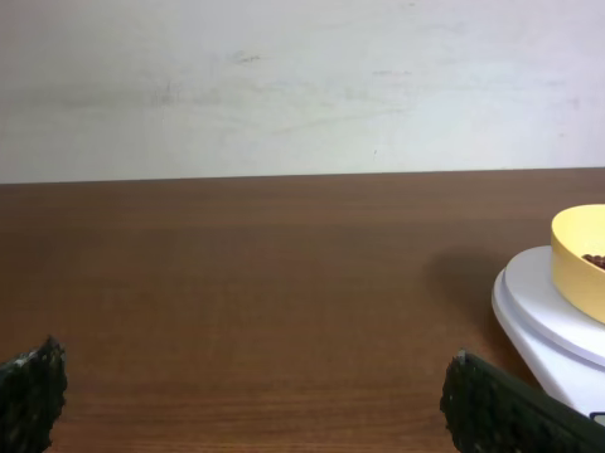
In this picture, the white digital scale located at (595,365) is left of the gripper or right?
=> right
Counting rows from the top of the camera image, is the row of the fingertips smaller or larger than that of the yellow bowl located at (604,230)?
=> Larger
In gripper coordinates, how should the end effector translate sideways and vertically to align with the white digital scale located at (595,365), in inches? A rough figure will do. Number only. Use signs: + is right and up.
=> [9, -5]
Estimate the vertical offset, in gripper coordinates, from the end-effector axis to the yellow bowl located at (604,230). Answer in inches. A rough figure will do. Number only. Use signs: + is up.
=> -3
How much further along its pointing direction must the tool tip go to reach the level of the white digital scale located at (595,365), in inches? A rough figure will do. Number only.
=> 5
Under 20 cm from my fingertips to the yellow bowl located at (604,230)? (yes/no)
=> No
